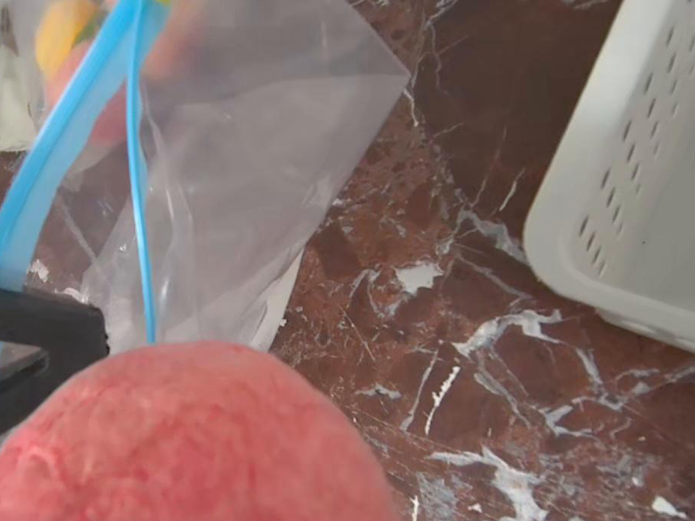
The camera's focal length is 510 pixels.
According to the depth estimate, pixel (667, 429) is 22.9 cm from the camera.
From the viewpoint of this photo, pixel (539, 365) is 24.9 cm away.
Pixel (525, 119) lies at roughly 27.8 cm from the camera.
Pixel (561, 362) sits 24.6 cm from the camera.
